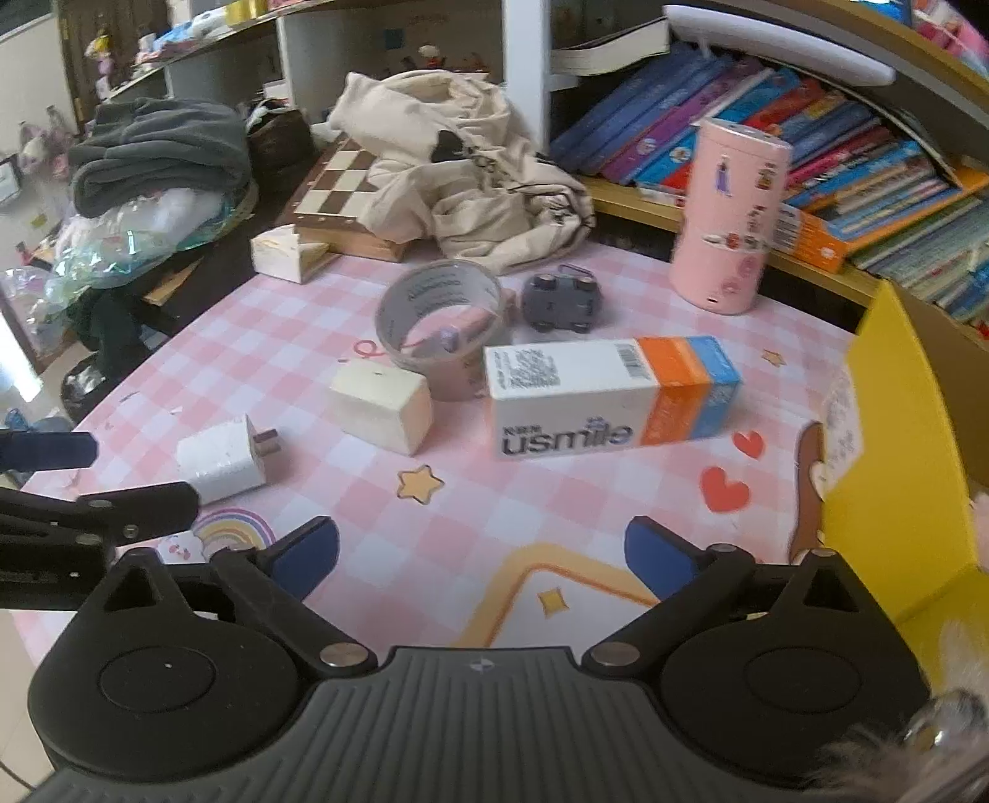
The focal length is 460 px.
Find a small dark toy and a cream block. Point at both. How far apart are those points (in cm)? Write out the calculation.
Small dark toy: at (560, 301), depth ≈ 32.8 cm
Cream block: at (382, 406), depth ≈ 24.1 cm
Difference in the image plane ≈ 13.5 cm
Depth difference = 32.8 - 24.1 = 8.7 cm
Straight-line distance = √(difference in the image plane² + depth difference²) = √(13.5² + 8.7²) = 16.1 cm
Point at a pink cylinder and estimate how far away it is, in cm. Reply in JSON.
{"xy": [730, 217], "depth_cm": 30.4}
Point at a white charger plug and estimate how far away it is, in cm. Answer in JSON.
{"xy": [223, 459], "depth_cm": 23.3}
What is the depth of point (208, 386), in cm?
31.5
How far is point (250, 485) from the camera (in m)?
0.24
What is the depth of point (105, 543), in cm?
9.7
